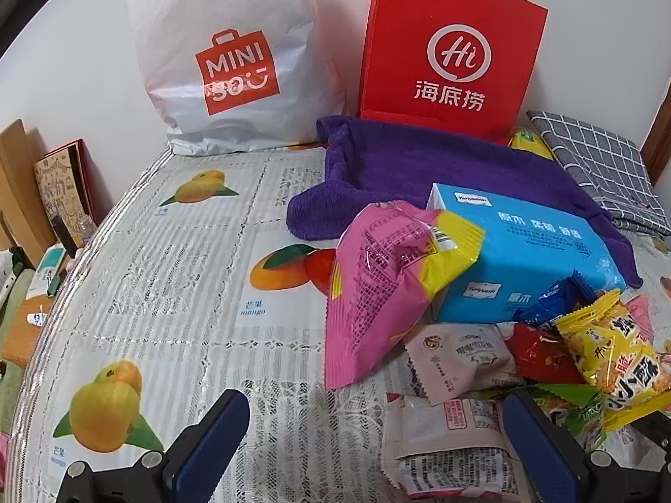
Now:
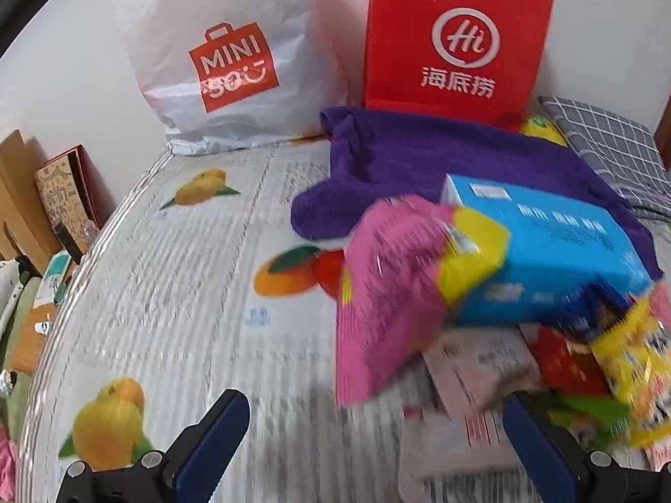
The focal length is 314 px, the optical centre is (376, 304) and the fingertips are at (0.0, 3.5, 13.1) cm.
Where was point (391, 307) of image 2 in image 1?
[377, 299]
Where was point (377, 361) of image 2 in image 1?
[364, 350]
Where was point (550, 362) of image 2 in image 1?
[525, 354]
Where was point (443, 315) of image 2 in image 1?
[424, 308]
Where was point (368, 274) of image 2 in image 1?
[357, 270]
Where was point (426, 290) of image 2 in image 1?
[409, 284]
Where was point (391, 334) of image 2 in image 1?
[377, 324]
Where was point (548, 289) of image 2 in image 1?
[525, 290]
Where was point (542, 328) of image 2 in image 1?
[517, 324]
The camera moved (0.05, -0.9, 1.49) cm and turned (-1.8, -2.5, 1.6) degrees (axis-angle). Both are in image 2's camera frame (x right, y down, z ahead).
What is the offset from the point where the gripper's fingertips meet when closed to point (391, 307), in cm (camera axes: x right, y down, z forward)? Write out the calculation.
Same point in image 1: (377, 299)
Lens distortion: small
With the camera's turn undone = (377, 299) rotated by (1.8, 2.5, -1.6) degrees = (390, 289)
Shift in y = 289 - 307 = -18 px
Pixels from centre = 289 - 304 = -15 px
Depth = (focal length * move down - pixels from centre * move ahead) / shift = (314 * (-0.9) - (-15) * 1.49) / (-18) = (-282.6 - (-22.35)) / (-18) = -260.25 / (-18) = 14.5 cm
Right of the camera = (x - centre x) * depth / focal length = (391 - 376) * 14.5 / 314 = 0.7 cm
Down from the camera = (y - centre y) * depth / focal length = (307 - 304) * 14.5 / 314 = 0.1 cm
Offset = (right, down, depth) - fingertips = (0.7, 0.1, 14.5) - (0.0, 3.5, 13.1) = (0.7, -3.4, 1.4) cm
Between the fingers? no
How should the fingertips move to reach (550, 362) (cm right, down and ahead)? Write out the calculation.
Same point in image 1: (525, 354)
Lens distortion: too large to triangulate
Depth: about 14.1 cm
Right of the camera: about 9.0 cm
Down from the camera: about 2.9 cm
Offset = (right, down, depth) - fingertips = (9.0, 2.9, 14.1) - (0.0, 3.5, 13.1) = (9.0, -0.6, 1.0) cm
Between the fingers? no
